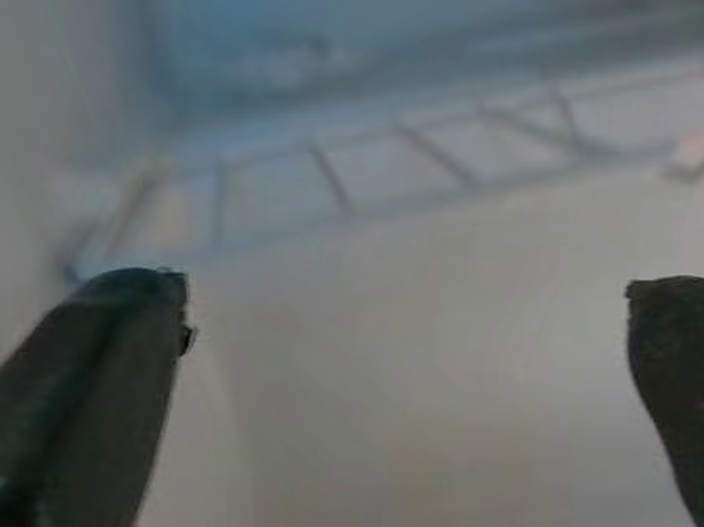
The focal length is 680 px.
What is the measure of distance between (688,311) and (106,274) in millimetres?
75

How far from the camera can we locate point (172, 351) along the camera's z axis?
9.5cm

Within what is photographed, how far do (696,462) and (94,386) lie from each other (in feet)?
0.233

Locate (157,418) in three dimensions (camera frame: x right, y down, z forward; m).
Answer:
(-0.026, 0.021, 0.091)

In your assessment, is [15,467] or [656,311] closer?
[15,467]

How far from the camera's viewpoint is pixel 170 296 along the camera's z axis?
91 millimetres

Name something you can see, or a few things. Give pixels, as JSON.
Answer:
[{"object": "wire shelf", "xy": [392, 158]}]

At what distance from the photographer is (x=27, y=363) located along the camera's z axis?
0.225ft

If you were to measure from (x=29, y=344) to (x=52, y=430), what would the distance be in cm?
1.2

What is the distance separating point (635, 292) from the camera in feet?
0.341

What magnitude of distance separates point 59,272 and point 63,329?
0.189 ft

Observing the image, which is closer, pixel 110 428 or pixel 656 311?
pixel 110 428

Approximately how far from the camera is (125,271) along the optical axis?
9.0 cm

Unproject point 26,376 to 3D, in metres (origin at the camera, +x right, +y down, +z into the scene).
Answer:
(-0.032, 0.011, 0.067)

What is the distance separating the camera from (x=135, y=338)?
0.079 m

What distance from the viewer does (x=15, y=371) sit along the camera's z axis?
6.8 centimetres

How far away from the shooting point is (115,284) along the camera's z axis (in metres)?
0.084
